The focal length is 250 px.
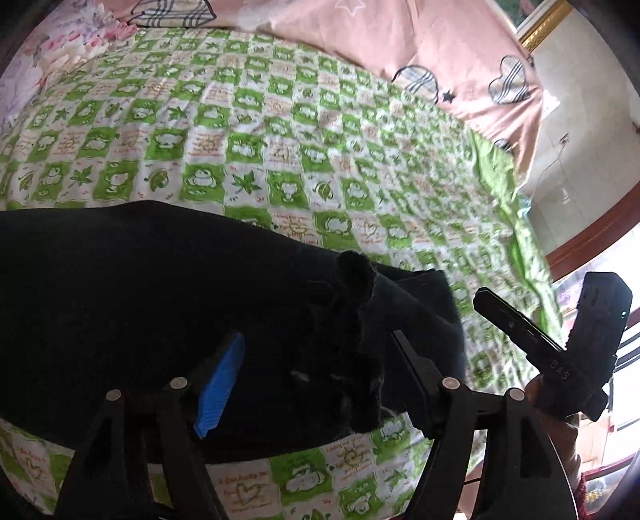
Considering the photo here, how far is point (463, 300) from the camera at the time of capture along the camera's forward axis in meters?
0.268

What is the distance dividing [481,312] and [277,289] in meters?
0.157

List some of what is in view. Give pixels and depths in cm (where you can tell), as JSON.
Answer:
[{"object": "pants", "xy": [140, 304], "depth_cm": 10.8}, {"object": "bedspread", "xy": [320, 132], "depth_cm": 28.8}, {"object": "pink sheet", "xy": [400, 44]}]

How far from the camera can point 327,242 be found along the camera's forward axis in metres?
0.215

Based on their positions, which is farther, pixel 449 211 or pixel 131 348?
pixel 449 211

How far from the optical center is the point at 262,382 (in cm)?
12.2

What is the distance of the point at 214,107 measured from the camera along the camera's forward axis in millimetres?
215

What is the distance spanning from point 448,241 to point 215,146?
0.309m

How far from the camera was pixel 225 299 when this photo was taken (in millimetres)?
129

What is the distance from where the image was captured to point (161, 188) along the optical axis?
6.50 inches

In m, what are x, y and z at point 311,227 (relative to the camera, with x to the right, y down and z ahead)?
(-0.003, -0.037, 0.215)

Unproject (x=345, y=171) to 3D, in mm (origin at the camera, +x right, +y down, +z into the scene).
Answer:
(35, -113, 268)

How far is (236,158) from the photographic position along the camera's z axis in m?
0.210

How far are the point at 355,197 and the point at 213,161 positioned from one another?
0.494 feet

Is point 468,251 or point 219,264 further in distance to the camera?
point 468,251

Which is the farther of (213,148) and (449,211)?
(449,211)

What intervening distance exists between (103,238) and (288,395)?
0.475ft

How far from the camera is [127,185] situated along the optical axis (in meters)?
0.150
